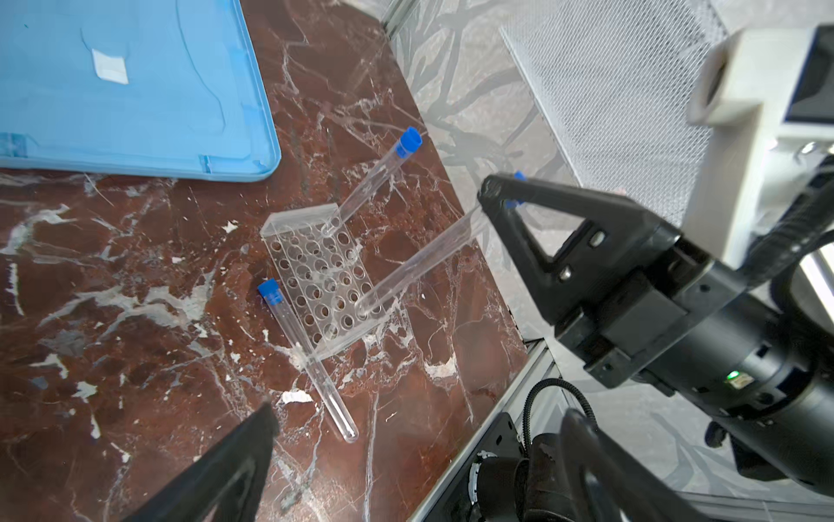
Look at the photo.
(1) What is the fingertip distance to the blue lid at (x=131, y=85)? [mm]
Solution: ~351 millimetres
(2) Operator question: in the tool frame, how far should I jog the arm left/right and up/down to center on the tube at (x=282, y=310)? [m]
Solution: Left: 0.121 metres / down: 0.074 metres
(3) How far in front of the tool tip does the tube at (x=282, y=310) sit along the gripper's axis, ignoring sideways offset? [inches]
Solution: ~6.5 inches
